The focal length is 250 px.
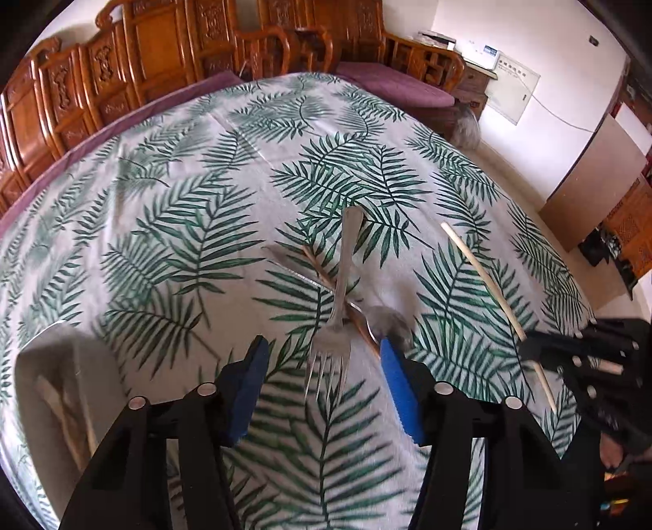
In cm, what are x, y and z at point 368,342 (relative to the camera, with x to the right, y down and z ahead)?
(3.1, 4.7, 17.5)

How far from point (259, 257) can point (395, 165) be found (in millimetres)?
207

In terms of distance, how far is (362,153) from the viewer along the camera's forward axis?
288mm

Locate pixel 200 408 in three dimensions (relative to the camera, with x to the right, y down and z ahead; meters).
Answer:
(-0.041, 0.043, 0.067)

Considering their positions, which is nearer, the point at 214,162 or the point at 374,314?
the point at 374,314

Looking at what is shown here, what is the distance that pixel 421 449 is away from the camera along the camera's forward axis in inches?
5.42

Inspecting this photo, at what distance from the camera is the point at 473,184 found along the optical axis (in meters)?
0.29

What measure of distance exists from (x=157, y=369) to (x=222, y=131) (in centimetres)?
32.2

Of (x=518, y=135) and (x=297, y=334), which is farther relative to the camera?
(x=518, y=135)

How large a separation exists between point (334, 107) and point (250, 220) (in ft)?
0.95

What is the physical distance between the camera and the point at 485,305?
19.8 centimetres

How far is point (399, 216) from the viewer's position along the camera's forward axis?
23.9 cm

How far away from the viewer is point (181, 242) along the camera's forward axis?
203 mm

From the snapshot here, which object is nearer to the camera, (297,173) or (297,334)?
(297,334)

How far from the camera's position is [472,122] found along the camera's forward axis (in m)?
1.17

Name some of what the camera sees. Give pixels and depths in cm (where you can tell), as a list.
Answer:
- palm-leaf cloth (204,204): 22.7 cm
- white holder (61,387)
- spoon (387,325): 18.3 cm

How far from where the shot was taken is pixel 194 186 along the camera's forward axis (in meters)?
0.24

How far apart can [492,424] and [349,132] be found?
1.189 feet
